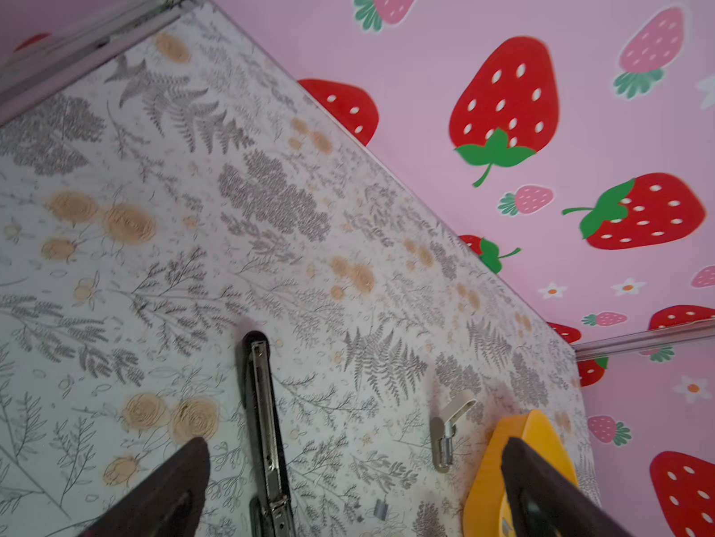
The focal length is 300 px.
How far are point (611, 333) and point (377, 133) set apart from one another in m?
0.820

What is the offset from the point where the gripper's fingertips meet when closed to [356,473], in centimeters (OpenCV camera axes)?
(0.0, 16.5, 24.3)

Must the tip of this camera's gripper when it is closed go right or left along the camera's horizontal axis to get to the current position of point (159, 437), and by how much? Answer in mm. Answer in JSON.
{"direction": "left", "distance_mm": 164}

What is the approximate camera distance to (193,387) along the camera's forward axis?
272 millimetres

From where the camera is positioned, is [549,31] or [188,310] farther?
[549,31]

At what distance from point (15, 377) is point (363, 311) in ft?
1.090

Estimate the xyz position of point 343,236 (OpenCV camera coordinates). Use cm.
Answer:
(-2.2, -4.3, 45.5)

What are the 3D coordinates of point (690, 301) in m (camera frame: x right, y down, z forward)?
(0.764, 0.071, 0.683)

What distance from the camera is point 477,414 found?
1.627 ft

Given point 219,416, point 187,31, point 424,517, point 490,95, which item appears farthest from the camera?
point 490,95

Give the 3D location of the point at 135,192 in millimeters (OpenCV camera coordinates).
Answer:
(-222, -71, 303)

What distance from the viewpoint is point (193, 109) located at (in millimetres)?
378

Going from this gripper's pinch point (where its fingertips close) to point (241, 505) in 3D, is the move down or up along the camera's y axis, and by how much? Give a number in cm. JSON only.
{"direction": "down", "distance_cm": 14.3}

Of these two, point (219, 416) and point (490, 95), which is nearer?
point (219, 416)

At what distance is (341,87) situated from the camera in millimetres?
534

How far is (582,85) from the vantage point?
17.92 inches

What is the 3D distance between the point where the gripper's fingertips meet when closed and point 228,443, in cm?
23.7

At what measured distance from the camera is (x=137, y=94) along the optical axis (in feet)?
1.121

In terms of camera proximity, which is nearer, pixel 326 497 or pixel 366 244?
pixel 326 497

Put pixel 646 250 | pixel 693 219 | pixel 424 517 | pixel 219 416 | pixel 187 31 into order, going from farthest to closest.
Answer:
pixel 646 250 > pixel 693 219 > pixel 187 31 > pixel 424 517 > pixel 219 416

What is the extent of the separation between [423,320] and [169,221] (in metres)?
0.379

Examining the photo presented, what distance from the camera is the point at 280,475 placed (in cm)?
26.4

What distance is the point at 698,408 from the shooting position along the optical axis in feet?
2.161

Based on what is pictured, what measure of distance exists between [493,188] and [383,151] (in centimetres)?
22.8

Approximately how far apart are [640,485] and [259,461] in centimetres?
88.4

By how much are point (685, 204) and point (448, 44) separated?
49.9 cm

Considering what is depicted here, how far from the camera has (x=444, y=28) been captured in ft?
1.460
